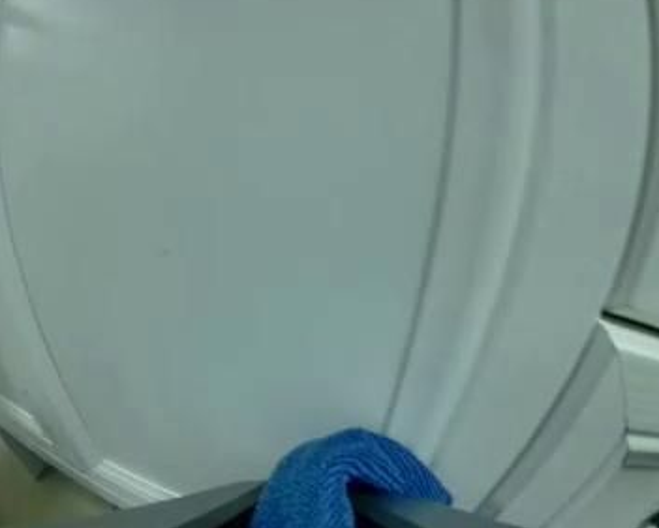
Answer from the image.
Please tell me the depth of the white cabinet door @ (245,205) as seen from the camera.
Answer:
About 7.8 centimeters.
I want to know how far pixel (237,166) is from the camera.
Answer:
About 7.5 centimeters.
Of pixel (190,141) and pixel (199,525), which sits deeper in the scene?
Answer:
Pixel (190,141).
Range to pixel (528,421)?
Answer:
About 7.3 centimeters.
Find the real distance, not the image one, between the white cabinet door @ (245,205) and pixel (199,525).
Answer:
About 8.5 centimeters.
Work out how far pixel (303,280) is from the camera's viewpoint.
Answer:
About 8.0 centimeters.
